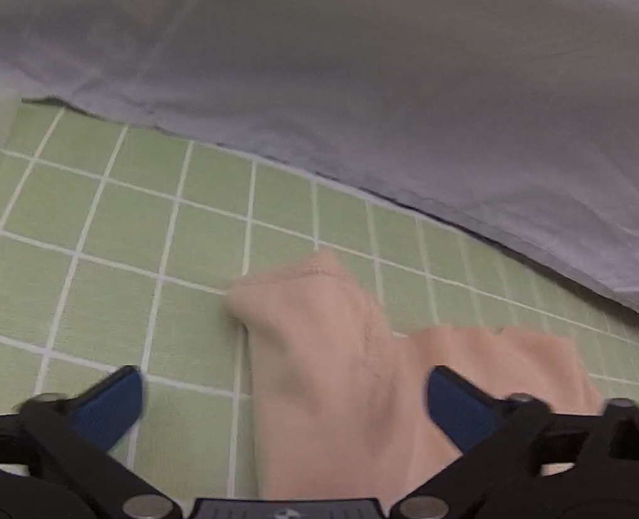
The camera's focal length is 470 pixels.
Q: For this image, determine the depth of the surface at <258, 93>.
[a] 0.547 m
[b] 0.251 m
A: [b] 0.251 m
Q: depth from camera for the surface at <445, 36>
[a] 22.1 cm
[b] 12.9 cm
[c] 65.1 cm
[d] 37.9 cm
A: [a] 22.1 cm
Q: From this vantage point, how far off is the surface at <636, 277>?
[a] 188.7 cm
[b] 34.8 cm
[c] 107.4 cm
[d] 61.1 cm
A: [b] 34.8 cm
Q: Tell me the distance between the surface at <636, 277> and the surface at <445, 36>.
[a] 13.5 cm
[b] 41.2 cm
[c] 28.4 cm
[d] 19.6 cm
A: [c] 28.4 cm
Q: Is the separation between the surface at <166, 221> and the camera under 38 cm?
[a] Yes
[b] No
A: [a] Yes
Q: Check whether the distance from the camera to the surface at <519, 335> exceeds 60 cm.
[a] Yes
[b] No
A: [b] No
